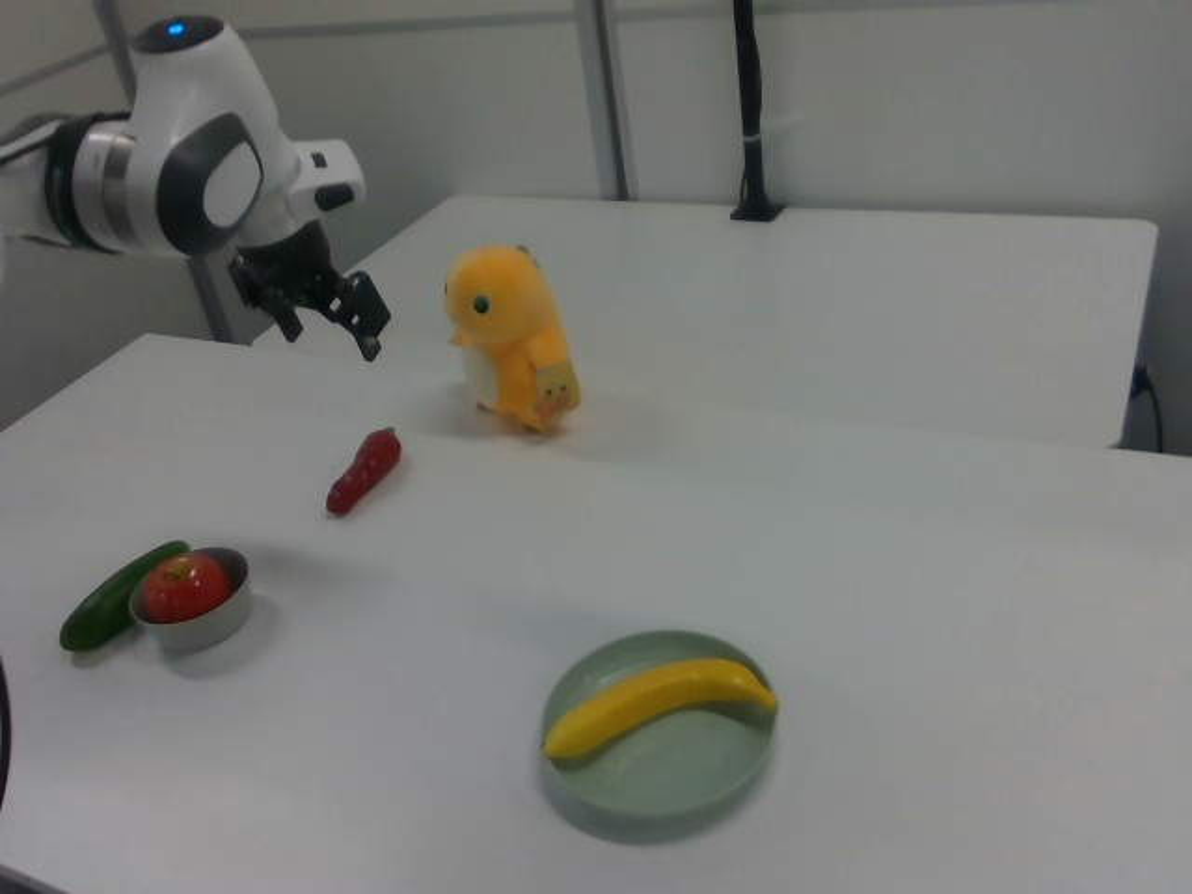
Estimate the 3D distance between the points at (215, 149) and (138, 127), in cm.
5.5
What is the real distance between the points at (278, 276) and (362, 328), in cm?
9.7
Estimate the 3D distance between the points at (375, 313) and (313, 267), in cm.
7.6
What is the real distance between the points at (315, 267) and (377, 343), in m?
0.11
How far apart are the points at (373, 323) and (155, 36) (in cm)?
30.3
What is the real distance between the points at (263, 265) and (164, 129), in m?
0.18
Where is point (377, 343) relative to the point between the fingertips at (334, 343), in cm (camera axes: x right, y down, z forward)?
4.8, 0.3, -2.8
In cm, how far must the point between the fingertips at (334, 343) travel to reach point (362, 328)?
7.2
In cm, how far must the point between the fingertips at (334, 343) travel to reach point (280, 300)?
7.8
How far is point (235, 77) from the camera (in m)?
0.86
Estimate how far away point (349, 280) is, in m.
1.02
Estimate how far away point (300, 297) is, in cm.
103.7
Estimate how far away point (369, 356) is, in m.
1.09
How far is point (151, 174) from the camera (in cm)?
80.9
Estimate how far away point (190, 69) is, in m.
0.83
